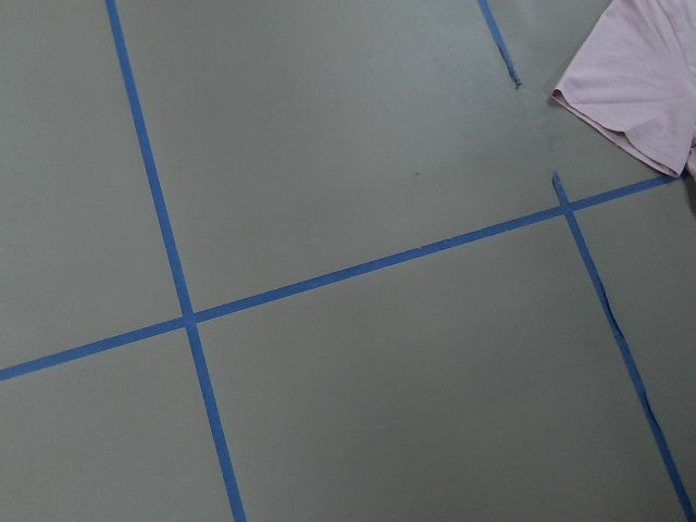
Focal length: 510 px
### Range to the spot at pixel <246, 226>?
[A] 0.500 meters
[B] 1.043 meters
[A]

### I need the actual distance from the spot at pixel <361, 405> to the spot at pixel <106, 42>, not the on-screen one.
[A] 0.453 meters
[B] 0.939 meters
[A]

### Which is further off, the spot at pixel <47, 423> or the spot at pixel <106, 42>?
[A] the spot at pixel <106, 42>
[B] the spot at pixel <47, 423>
[A]

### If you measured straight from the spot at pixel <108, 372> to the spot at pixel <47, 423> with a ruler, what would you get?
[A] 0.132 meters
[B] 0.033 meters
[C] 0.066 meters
[C]

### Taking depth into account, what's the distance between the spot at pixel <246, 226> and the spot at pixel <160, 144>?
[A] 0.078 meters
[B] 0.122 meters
[B]

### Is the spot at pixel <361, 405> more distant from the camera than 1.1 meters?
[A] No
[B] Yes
[A]

